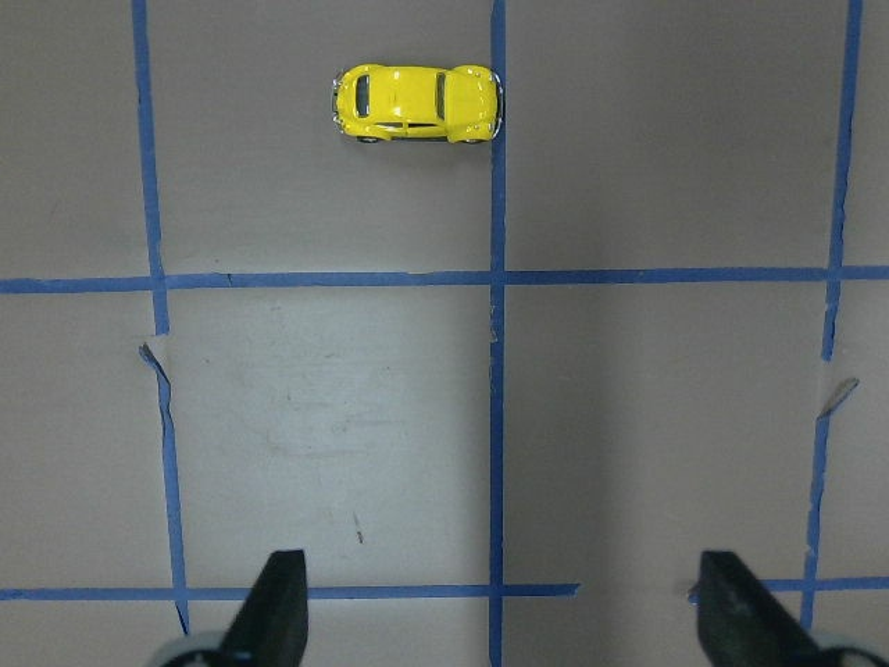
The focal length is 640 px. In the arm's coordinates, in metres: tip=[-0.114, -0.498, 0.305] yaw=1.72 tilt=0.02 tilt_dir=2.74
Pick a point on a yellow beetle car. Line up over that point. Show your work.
Yellow beetle car: pixel (384, 103)
Going straight down, the gripper lands at: (463, 375)
Gap right in the image ≈ -0.048 m
Gap up in the image ≈ 0.183 m
Image right, in the arm's axes = (cos(yaw), sin(yaw)) = (cos(1.72), sin(1.72)) = (-0.149, 0.989)
Image up, in the arm's axes = (-sin(yaw), cos(yaw)) = (-0.989, -0.149)
Move = gap right × image right + gap up × image up = -0.048 × (-0.149, 0.989) + 0.183 × (-0.989, -0.149) = (-0.174, -0.075) m
Goal = tip + move = (-0.114, -0.498) + (-0.174, -0.075) = (-0.288, -0.573) m
Length of the move = √((-0.174)² + (-0.075)²) = 0.189 m
Lined up already (within 0.02 m)? 0.189 ≥ 0.02, so no
